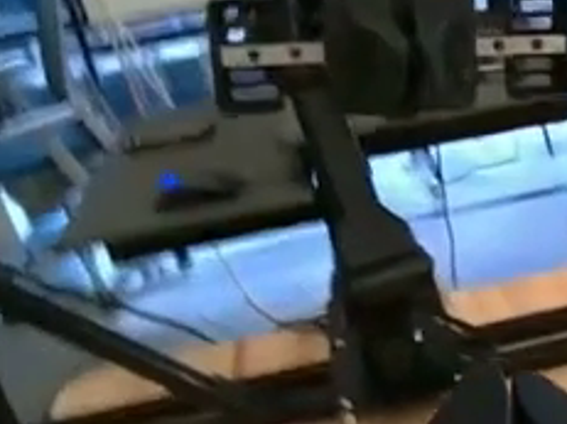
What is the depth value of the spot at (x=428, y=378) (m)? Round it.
0.7 m

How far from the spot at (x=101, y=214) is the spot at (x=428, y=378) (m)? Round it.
0.6 m

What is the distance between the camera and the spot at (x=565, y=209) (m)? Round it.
2.9 m

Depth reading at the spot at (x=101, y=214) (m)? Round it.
1.2 m

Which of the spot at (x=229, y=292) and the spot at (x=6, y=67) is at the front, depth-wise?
The spot at (x=229, y=292)

